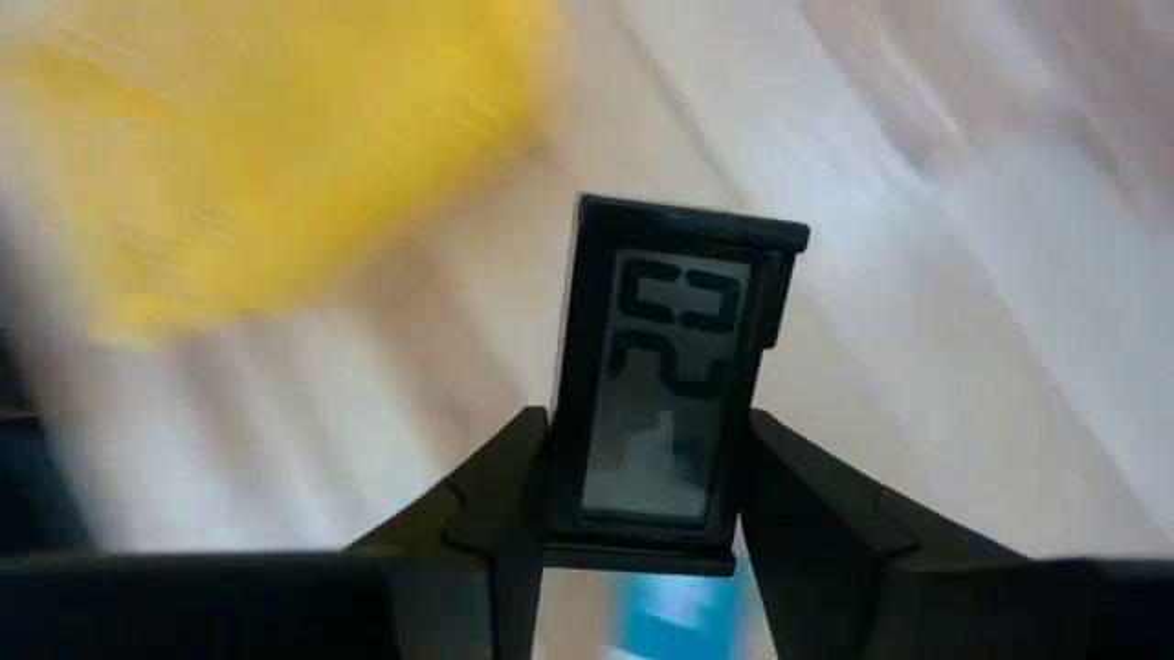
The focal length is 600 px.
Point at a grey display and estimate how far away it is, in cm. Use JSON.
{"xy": [679, 294], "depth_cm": 8.9}
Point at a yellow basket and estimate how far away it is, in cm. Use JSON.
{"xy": [243, 129], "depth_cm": 22.8}
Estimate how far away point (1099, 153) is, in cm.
16.5
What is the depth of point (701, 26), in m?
0.196
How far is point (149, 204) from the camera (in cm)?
19.6
